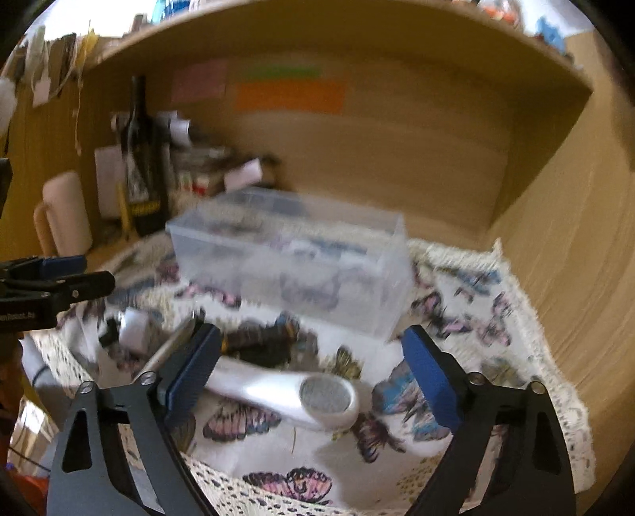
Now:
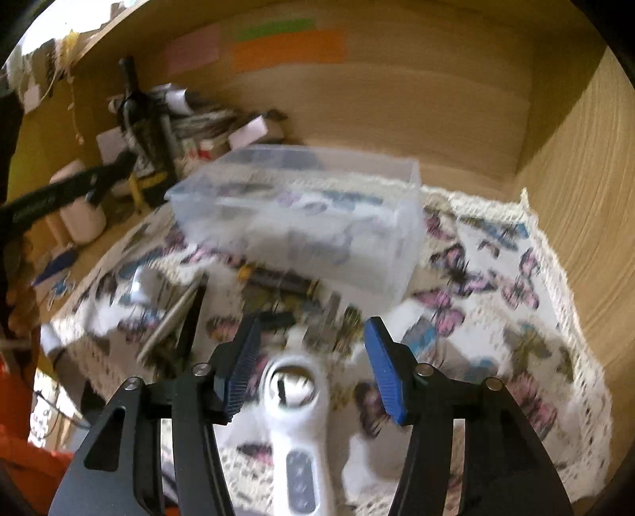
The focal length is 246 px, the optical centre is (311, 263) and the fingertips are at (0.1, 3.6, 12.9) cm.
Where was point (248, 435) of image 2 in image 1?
[253, 466]
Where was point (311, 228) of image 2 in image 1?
[301, 273]
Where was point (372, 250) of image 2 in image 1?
[358, 296]
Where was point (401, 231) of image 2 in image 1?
[385, 279]
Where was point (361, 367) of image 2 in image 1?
[358, 400]
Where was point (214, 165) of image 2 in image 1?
[209, 204]
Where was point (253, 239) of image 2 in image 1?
[247, 280]
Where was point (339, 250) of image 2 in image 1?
[329, 296]
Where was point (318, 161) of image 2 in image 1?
[306, 209]
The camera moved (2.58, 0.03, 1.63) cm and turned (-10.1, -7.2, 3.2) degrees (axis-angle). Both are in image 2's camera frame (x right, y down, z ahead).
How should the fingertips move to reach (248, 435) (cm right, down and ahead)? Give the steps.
Same point in image 1: (253, 466)
Lens distortion: large, but it mostly cancels out here
Corrected for the turn = (253, 466) rotated by (10.1, 7.2, -3.2) degrees = (298, 401)
Parallax in x = 298 - 248 = 50 px
Pixels from centre = 298 - 311 = -13 px
Depth = (focal length · move right - pixels from centre · move ahead) / parallax = (246 · 2.58 - (-13) · 1.63) / 50 = (634.68 - (-21.19)) / 50 = 655.87 / 50 = 13.1 cm
Right of the camera ≈ -4.3 cm
Down from the camera ≈ 11.6 cm
From the fingertips = (right, down, depth) - fingertips = (-4.3, 11.6, 13.1) - (0.1, 3.6, 12.9) = (-4.4, 8.0, 0.2) cm
Would closing now pinch that exact spot? no
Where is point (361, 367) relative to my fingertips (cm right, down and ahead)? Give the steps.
Same point in image 1: (358, 400)
Lens distortion: too large to triangulate
Depth ≈ 16.7 cm
Right of the camera ≈ 3.7 cm
Down from the camera ≈ 7.7 cm
From the fingertips = (right, down, depth) - fingertips = (3.7, 7.7, 16.7) - (0.1, 3.6, 12.9) = (3.6, 4.1, 3.8) cm
Would closing now pinch that exact spot? no
